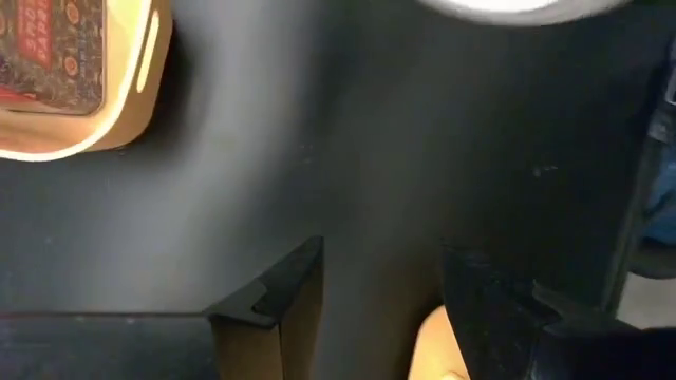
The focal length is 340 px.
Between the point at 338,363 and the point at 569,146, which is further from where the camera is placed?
the point at 569,146

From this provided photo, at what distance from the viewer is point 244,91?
0.618ft

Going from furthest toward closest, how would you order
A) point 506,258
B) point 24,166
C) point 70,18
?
1. point 506,258
2. point 24,166
3. point 70,18

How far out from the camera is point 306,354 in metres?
0.08

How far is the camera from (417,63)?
0.685 feet

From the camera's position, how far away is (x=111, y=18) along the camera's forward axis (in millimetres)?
170

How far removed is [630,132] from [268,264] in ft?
0.89

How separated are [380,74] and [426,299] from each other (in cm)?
14.3

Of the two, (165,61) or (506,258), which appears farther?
(506,258)

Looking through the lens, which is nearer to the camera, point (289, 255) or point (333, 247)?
point (289, 255)

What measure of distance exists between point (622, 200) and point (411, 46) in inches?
7.59

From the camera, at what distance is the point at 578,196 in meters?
0.24

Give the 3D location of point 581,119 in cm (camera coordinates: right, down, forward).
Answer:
(16.8, -5.2, 23.7)

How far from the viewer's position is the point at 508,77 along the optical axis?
8.77 inches

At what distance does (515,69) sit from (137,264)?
25.7 cm

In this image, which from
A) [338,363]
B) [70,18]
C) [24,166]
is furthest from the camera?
[338,363]

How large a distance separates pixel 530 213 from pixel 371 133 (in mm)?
125

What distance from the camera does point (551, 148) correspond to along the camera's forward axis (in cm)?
23.2

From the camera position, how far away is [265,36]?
0.19 m

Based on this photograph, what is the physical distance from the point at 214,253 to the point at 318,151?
82 mm

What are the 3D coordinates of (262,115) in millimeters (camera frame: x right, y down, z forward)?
(-44, -44, 191)

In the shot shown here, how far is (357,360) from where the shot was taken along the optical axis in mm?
211

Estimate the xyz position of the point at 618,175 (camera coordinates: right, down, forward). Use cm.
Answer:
(20.2, -1.3, 24.6)
